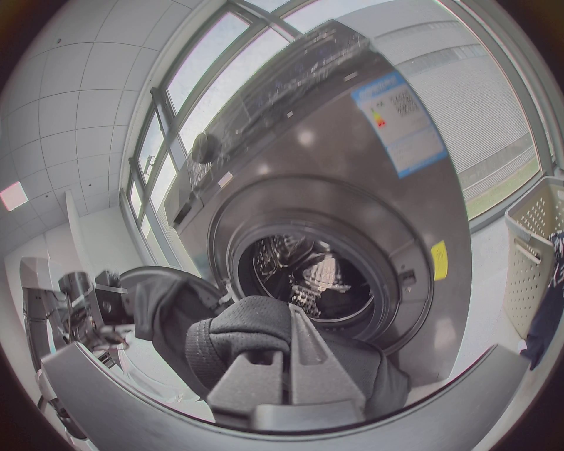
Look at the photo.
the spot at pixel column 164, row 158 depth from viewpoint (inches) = 59.5
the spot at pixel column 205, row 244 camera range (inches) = 13.8
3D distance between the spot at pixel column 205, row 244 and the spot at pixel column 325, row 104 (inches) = 14.4
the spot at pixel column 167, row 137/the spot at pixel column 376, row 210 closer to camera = spot at pixel column 376, row 210
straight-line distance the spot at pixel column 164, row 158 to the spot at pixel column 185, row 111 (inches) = 26.8
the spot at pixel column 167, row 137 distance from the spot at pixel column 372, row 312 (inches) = 81.5
